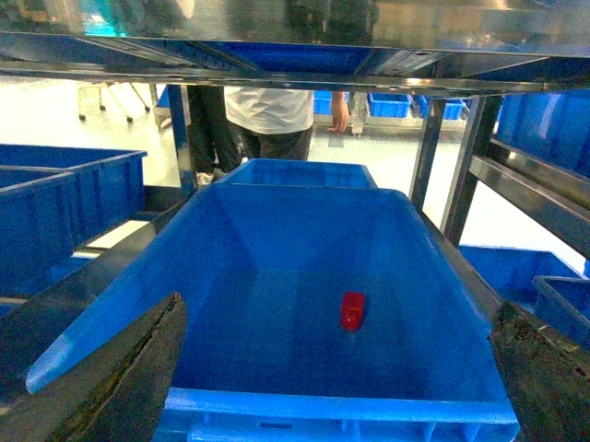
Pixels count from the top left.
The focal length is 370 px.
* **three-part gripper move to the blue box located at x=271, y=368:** 4.8 centimeters to the left, 32.1 centimeters down and 24.5 centimeters forward
